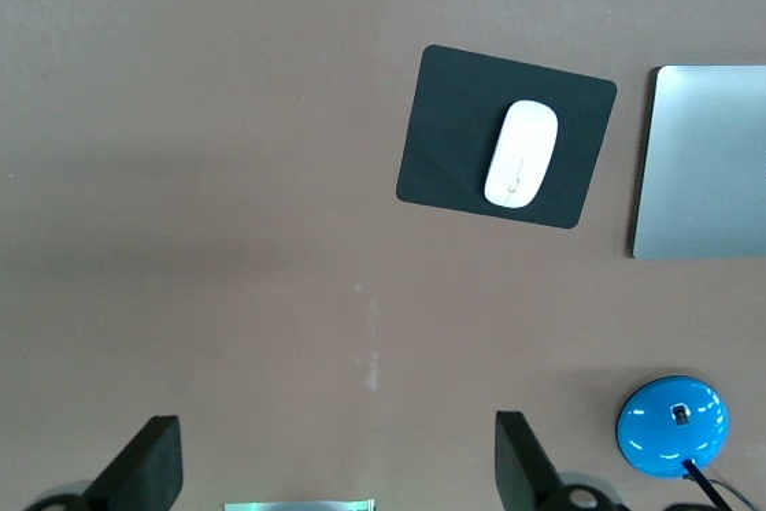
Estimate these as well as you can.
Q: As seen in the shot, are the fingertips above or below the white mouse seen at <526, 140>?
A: The fingertips appear below the white mouse seen at <526, 140> in the shot.
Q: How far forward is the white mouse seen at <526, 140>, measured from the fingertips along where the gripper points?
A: To be level with the white mouse seen at <526, 140>, the gripper must still advance 38.6cm.
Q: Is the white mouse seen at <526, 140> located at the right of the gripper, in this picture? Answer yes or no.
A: yes
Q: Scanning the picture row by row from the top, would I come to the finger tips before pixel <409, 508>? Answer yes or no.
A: Yes.
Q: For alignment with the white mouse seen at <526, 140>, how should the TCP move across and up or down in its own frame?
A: The in-plane displacement from the gripper axis to the white mouse seen at <526, 140> amounts to 16.5cm to the right and 11.2cm up.
